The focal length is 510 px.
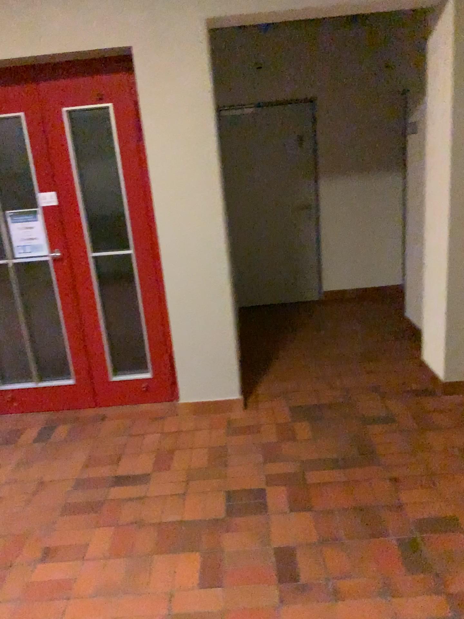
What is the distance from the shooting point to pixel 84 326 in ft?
11.2

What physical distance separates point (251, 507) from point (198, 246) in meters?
1.48

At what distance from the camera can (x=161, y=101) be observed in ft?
9.25

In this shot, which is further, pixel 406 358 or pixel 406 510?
pixel 406 358

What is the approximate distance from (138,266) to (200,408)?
103 centimetres

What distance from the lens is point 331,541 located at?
2.16 meters

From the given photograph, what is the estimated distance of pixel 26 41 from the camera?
2748 mm

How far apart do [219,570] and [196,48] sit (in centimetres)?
253

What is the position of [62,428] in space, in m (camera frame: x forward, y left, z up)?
(3.32, 1.09, -0.81)

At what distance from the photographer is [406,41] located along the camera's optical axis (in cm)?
401

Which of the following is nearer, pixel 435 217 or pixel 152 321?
pixel 435 217

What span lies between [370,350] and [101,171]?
2.43 meters

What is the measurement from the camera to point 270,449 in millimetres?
2877

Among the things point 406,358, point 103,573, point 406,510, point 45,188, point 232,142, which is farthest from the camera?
point 232,142

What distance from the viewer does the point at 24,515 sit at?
99.1 inches

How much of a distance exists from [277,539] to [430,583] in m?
0.61

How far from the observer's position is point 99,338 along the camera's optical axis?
3.44m

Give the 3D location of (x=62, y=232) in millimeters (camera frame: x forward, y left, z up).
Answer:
(3252, 1065, 447)

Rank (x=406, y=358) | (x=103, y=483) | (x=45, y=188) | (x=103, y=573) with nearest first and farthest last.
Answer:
(x=103, y=573) < (x=103, y=483) < (x=45, y=188) < (x=406, y=358)

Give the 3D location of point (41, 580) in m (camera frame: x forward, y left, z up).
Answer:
(2.10, 0.78, -1.14)

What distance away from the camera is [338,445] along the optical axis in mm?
2852

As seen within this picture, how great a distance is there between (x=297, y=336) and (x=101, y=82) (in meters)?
2.60

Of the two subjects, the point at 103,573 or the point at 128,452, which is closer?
the point at 103,573
